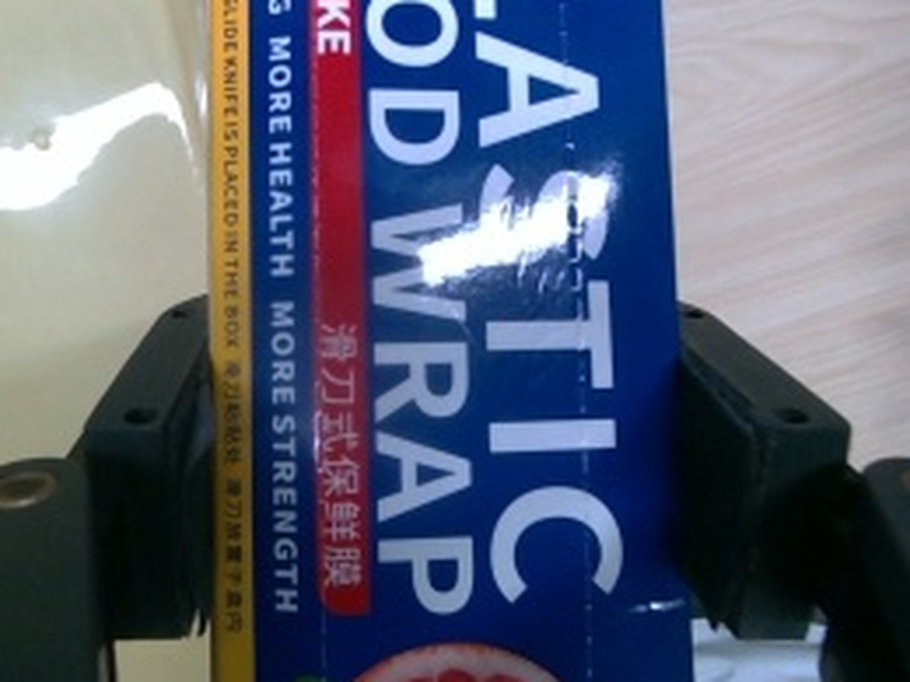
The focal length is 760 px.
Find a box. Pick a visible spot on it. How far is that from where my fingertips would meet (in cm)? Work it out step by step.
Where the fingertips would meet: at (418, 351), depth: about 11.4 cm
Box: at (442, 330), depth: about 8.5 cm
Ahead = object depth - fingertip depth = 8.5 - 11.4 = -2.9 cm
Right of the fingertips: about 0.0 cm
Down from the fingertips: about -0.4 cm
Total distance = sqrt(ahead^2 + right^2 + down^2) = sqrt((-2.9)^2 + 0.0^2 + (-0.4)^2) = 2.9 cm
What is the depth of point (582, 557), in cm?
8.4
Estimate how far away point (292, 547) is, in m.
0.08
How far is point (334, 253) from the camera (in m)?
0.09
